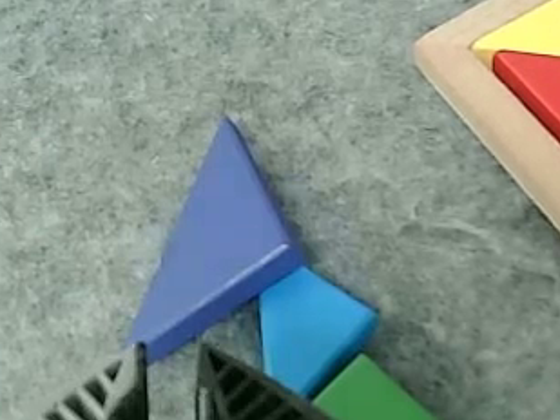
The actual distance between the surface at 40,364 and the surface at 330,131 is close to 0.09 m.
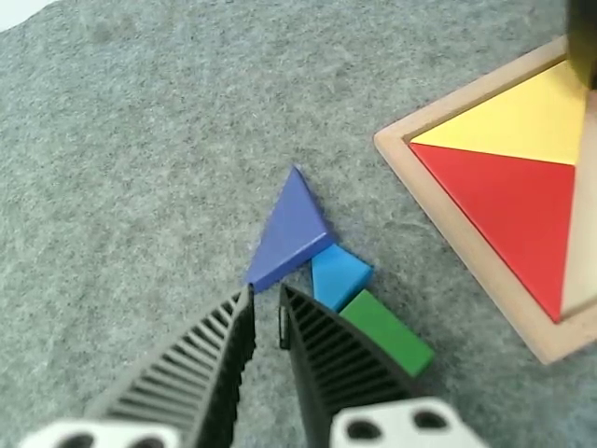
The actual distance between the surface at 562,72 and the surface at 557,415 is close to 0.16 m.
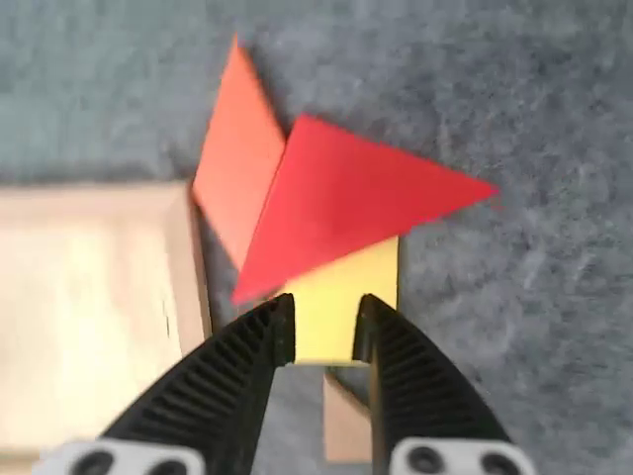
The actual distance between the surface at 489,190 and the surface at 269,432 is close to 0.13 m.
